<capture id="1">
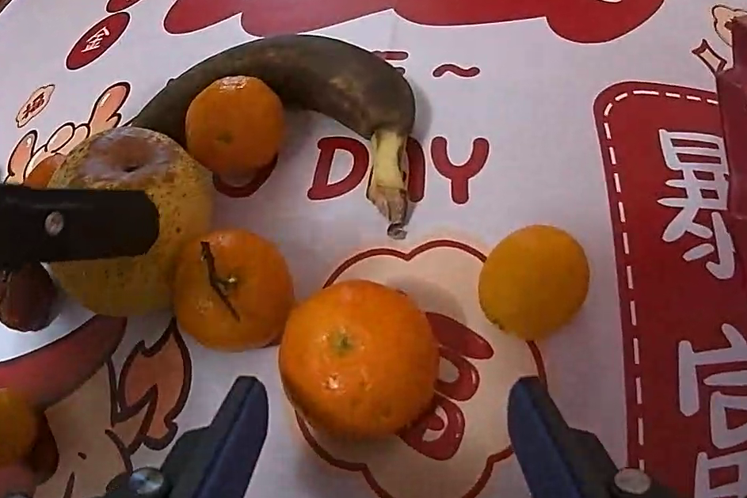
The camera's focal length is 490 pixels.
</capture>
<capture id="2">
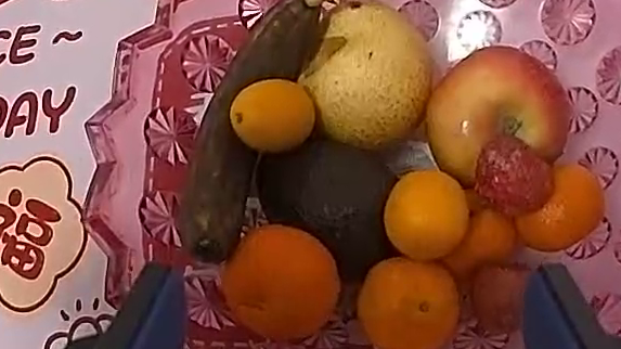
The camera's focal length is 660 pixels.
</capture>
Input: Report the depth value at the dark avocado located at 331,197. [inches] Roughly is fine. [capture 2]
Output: 10 in
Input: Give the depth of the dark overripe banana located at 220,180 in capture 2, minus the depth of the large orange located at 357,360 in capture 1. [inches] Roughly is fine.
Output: 6 in
